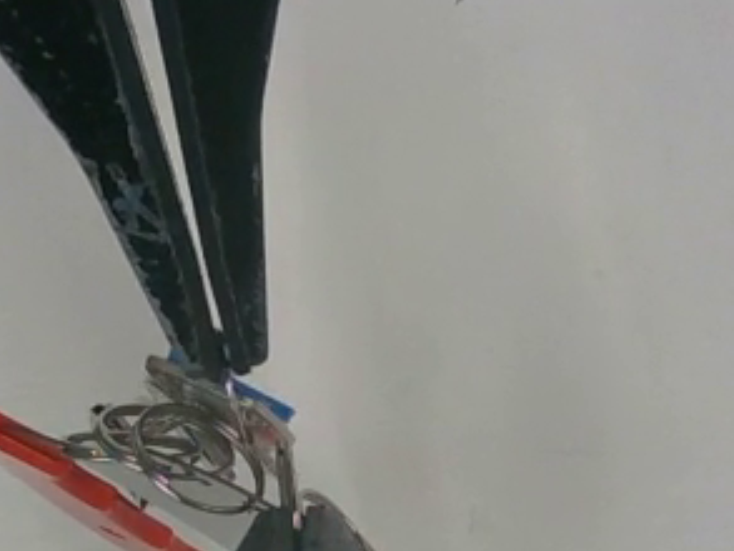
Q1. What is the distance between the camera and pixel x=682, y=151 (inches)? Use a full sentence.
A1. Pixel x=682, y=151 appears at a camera distance of 17.8 in.

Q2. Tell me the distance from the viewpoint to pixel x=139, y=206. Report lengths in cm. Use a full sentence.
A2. Pixel x=139, y=206 sits 11.7 cm from the camera.

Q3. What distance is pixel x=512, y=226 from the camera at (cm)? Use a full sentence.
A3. Pixel x=512, y=226 is at a depth of 41.9 cm.

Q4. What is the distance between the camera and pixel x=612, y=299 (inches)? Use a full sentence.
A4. From the viewpoint of this photo, pixel x=612, y=299 is 16.5 in away.

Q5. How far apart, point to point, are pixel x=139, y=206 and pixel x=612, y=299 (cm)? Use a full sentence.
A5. Pixel x=139, y=206 and pixel x=612, y=299 are 33.0 cm apart.

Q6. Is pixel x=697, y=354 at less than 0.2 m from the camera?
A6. No.

